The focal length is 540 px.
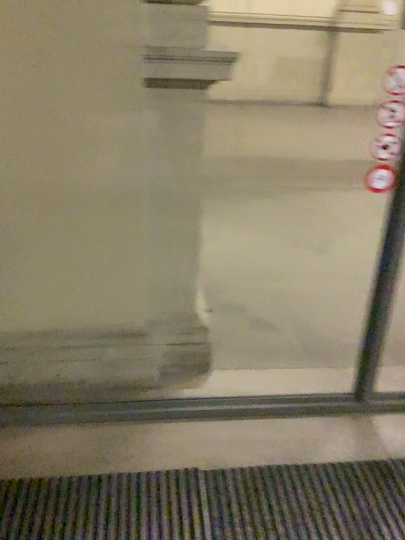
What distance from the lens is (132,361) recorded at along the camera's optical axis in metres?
2.26

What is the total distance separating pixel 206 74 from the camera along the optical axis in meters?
1.84

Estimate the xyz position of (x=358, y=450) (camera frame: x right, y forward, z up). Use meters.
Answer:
(0.57, 2.00, -0.66)

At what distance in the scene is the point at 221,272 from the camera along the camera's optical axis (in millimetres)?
3266

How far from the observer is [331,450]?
199cm

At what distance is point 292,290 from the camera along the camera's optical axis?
310cm

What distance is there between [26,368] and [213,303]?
1102mm

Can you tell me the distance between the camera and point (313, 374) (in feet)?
7.94

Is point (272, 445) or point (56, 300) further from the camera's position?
point (56, 300)

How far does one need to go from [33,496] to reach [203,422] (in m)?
0.64

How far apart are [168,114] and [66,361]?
1067 millimetres

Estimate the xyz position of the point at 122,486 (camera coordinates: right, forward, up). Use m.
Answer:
(-0.26, 1.81, -0.71)

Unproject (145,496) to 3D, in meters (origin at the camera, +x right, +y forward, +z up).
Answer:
(-0.18, 1.77, -0.73)

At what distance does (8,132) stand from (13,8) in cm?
40

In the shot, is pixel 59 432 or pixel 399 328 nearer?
pixel 59 432

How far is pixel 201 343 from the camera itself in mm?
2381

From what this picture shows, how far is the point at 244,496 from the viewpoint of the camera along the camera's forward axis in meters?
1.79

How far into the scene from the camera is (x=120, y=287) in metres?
2.15

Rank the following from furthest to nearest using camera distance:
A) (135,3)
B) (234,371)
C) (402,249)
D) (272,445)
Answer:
(234,371)
(272,445)
(402,249)
(135,3)

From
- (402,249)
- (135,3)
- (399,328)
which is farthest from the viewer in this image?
(399,328)

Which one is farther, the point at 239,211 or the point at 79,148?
the point at 239,211

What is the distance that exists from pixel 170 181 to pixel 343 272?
5.41 feet

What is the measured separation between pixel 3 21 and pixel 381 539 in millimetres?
1988
